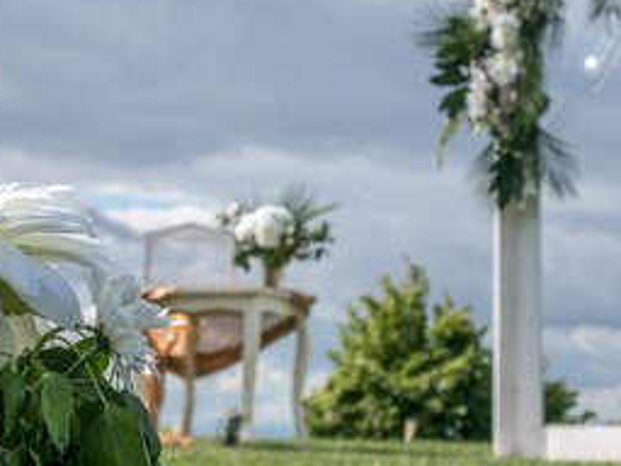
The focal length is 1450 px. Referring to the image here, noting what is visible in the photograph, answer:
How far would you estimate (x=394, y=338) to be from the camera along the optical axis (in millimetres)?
11731

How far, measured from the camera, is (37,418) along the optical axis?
156cm

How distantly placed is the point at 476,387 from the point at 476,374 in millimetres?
97

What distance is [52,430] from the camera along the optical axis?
1466 mm

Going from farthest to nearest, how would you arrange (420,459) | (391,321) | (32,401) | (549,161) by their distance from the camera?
(391,321), (549,161), (420,459), (32,401)

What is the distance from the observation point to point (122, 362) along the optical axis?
63.4 inches

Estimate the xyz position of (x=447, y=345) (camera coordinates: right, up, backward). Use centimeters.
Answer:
(111, -91, -1173)

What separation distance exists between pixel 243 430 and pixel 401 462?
104 inches

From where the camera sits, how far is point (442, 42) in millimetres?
8331

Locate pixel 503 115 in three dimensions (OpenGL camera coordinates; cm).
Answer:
(107, 66, -800)

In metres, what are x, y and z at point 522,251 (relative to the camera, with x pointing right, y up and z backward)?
(1.19, -0.10, -8.10)

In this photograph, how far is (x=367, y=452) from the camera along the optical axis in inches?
281

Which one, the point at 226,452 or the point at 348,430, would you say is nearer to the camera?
the point at 226,452

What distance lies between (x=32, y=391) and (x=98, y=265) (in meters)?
0.18

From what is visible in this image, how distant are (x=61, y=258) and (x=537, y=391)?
6769mm

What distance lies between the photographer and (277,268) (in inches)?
339

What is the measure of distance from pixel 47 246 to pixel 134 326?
5.7 inches

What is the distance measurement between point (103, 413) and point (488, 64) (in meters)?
6.72

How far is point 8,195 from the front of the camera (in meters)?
1.66

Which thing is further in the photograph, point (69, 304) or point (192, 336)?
point (192, 336)

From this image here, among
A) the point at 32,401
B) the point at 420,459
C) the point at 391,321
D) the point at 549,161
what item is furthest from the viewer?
the point at 391,321

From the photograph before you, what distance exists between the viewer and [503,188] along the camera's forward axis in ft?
26.1

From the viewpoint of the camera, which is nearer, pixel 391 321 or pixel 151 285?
pixel 151 285
